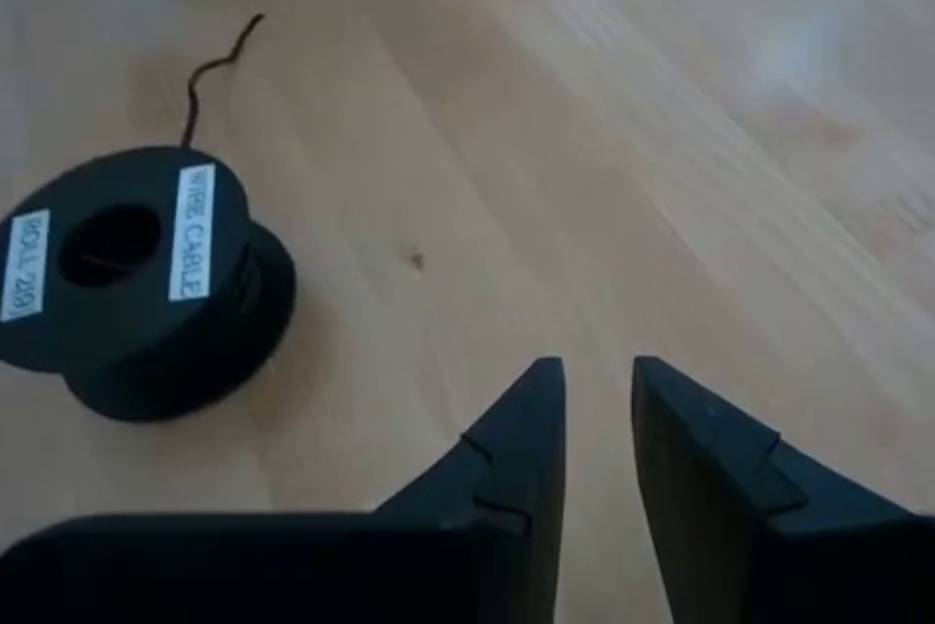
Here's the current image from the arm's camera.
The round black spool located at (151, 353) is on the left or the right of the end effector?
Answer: Left.
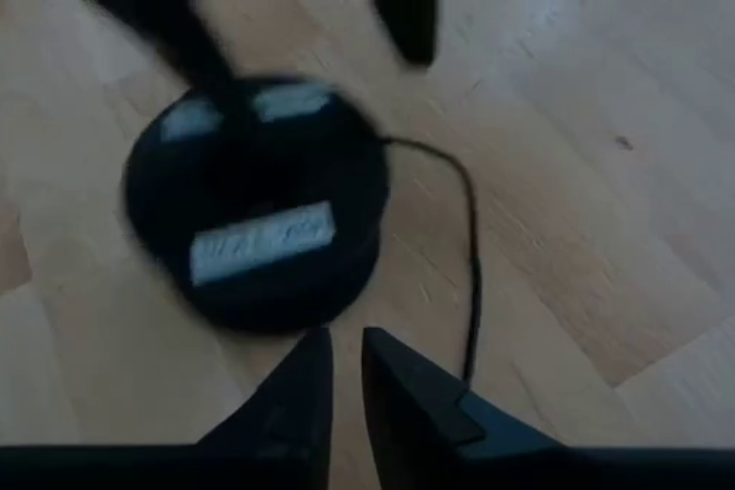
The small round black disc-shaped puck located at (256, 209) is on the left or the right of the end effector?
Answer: Left.
